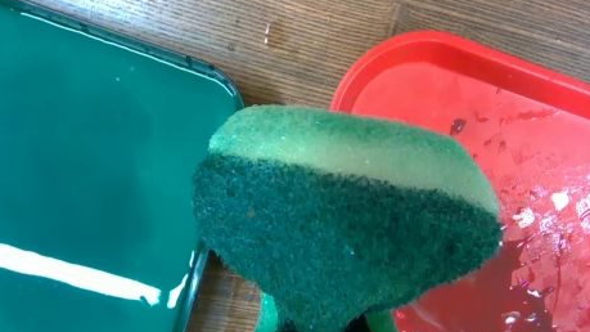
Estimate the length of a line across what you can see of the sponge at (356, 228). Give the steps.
Real span ~ 5.1 cm
Edge pixels: (220, 256), (496, 201)
Span in pixels = sqrt((496 - 220)**2 + (256 - 201)**2) = 281 px
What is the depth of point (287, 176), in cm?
6.9
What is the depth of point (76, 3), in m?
0.197
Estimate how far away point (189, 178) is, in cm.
22.2
